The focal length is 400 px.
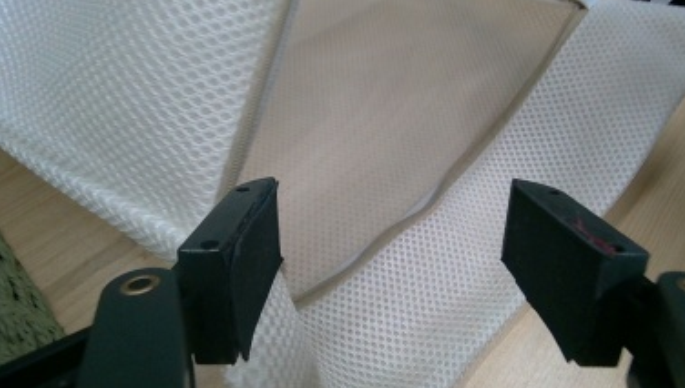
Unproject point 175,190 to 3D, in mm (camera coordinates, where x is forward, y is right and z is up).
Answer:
(145, -60, 1)

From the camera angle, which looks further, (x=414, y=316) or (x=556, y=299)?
(x=414, y=316)

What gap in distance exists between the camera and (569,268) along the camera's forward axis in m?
0.075

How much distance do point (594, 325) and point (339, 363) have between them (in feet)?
0.477

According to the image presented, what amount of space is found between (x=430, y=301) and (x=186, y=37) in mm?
171

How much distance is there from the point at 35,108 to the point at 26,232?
75 millimetres

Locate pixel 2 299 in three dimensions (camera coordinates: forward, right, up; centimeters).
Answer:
(15.0, -12.5, -3.9)

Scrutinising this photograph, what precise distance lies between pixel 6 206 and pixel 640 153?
37.4 cm

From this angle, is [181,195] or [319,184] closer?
[181,195]

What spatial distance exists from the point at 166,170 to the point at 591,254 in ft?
0.448

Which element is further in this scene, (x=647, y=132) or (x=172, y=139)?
(x=647, y=132)

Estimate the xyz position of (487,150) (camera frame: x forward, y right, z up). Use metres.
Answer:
(0.269, 0.100, 0.030)

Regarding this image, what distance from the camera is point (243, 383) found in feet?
0.379

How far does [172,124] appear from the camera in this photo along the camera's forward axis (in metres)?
0.147

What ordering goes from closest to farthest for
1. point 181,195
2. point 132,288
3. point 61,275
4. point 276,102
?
1. point 132,288
2. point 181,195
3. point 61,275
4. point 276,102

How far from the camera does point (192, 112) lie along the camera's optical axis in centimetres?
14.5

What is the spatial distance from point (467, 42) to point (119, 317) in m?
0.330

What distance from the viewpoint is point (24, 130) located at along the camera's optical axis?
179 millimetres

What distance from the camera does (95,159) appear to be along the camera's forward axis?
0.164 meters

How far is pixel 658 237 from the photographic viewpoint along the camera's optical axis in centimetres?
25.3

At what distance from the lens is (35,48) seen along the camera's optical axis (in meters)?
0.173

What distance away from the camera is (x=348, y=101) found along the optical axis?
10.83 inches

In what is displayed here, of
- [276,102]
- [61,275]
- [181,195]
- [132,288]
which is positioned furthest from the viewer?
[276,102]
